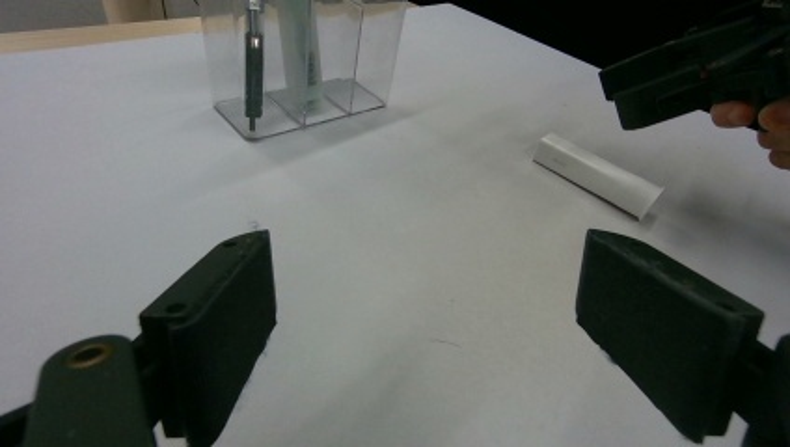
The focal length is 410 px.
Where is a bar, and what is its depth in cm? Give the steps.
Pixel: (597, 176)
Edges: (590, 192), (606, 160)
Apparent size = sqrt((606 - 590)^2 + (192 - 160)^2) = 36 px
True size ≈ 2.5 cm
Distance from the camera = focal length * true size / apparent size = 410 * 2.5 / 36 = 28.5 cm
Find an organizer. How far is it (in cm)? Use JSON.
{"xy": [373, 56], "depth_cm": 29.5}
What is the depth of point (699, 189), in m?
0.335
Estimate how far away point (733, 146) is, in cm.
41.6
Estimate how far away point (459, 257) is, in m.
0.227
